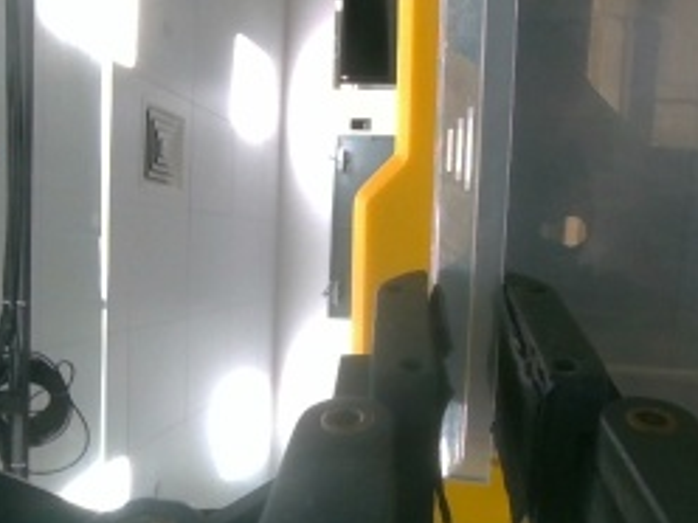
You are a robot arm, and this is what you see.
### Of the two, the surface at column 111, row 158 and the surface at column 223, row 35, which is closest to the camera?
The surface at column 111, row 158

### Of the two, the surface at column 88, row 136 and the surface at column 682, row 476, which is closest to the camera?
The surface at column 682, row 476

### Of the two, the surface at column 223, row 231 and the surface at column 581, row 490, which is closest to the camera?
The surface at column 581, row 490

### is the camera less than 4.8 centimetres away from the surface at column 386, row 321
No

